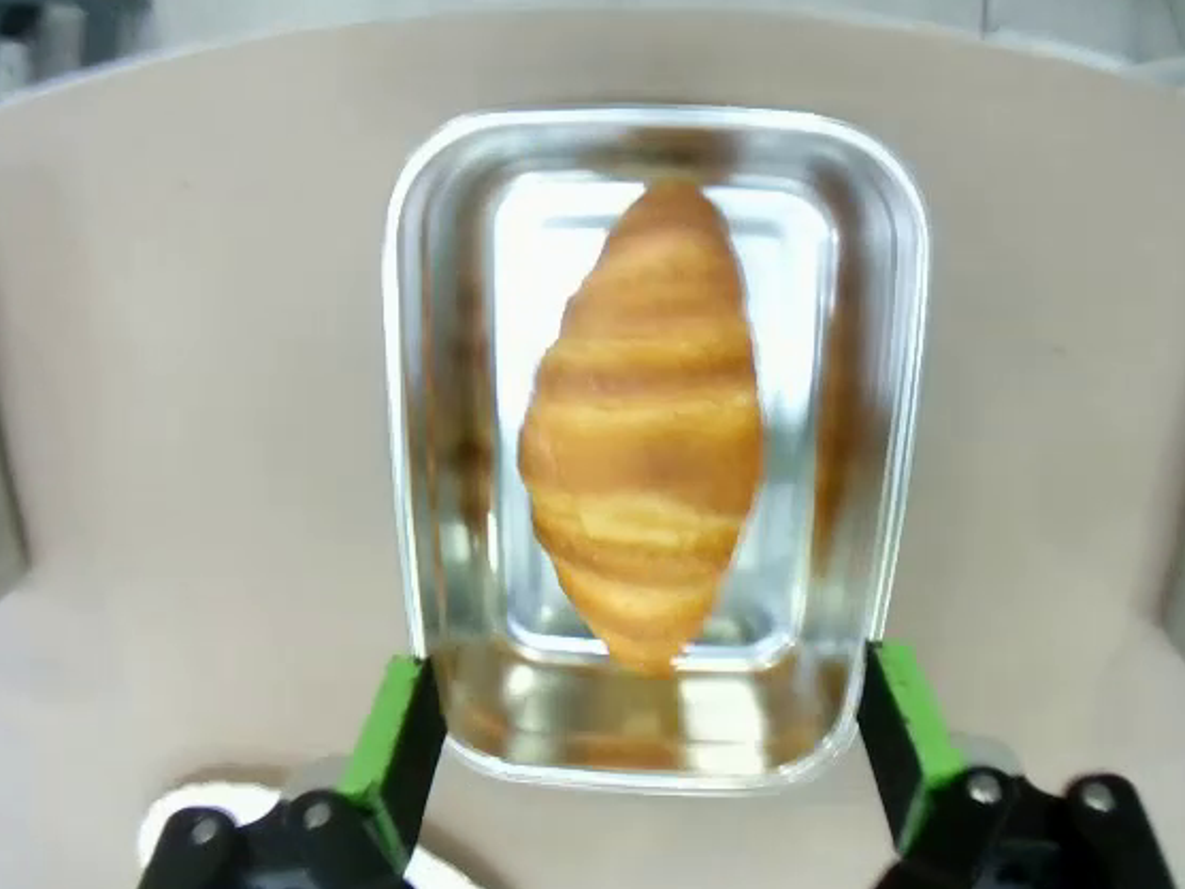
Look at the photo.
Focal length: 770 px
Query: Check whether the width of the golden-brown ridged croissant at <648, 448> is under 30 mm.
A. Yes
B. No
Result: B. No
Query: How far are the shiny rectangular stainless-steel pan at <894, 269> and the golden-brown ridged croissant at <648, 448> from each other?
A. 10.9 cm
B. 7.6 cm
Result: B. 7.6 cm
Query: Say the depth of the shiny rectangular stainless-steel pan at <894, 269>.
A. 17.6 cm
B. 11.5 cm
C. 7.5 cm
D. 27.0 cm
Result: A. 17.6 cm
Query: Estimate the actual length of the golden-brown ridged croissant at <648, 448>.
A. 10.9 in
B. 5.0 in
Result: B. 5.0 in
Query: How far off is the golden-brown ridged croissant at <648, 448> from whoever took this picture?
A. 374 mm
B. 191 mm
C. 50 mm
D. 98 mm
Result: B. 191 mm
